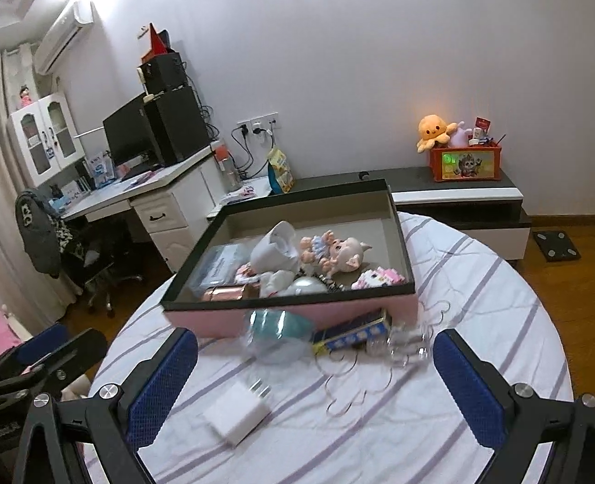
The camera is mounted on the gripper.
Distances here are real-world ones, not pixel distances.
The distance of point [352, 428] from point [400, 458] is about 48 millimeters.
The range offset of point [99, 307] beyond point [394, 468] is 1604 millimeters.
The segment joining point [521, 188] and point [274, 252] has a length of 1557 millimeters.
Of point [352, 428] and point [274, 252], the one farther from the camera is point [274, 252].
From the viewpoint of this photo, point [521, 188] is 1174 millimeters away.
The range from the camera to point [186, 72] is 1317 millimeters.
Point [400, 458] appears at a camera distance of 152 millimeters.
